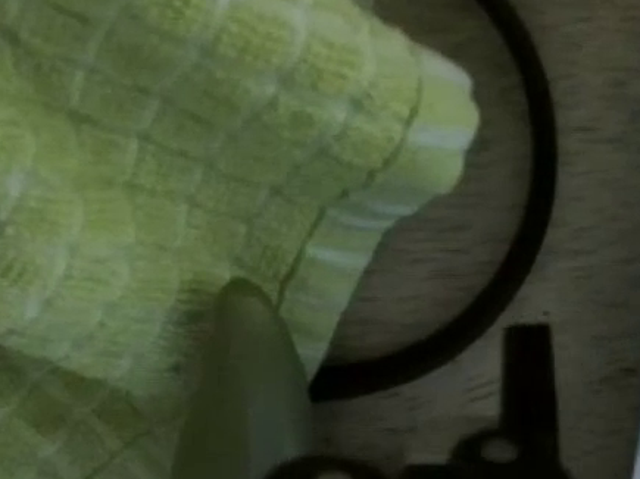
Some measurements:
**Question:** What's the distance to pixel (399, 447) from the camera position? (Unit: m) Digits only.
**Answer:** 0.203

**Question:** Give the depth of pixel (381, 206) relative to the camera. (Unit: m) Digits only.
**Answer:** 0.161

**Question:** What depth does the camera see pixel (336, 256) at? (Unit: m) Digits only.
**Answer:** 0.174

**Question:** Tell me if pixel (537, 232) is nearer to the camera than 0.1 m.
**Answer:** no

